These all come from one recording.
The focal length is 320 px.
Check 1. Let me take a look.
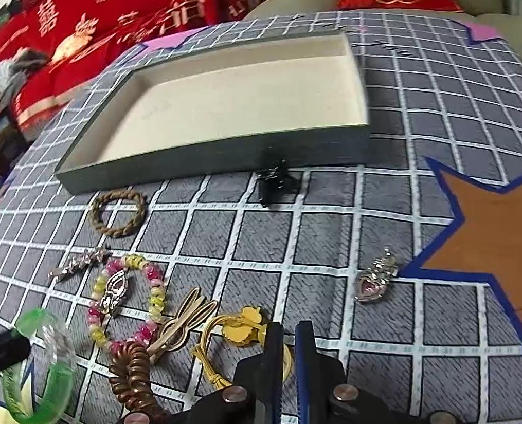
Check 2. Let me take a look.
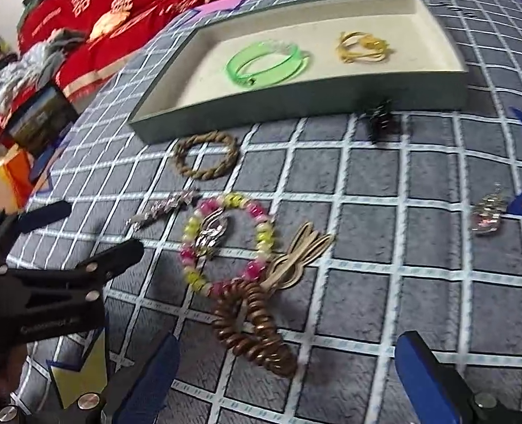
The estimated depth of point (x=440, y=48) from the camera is 8.9in.
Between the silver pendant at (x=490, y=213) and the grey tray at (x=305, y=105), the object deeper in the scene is the grey tray.
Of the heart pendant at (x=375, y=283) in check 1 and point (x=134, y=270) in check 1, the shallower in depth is the heart pendant at (x=375, y=283) in check 1.
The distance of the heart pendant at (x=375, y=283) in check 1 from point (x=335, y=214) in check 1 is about 2.1in.
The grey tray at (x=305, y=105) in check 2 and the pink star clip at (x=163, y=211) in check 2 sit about 5.2in from each other.
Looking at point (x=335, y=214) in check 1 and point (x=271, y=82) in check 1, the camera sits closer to point (x=335, y=214) in check 1.
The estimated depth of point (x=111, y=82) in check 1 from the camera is 18.6in.
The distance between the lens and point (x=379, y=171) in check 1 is 8.5in.
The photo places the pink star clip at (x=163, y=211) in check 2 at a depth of 9.1in.
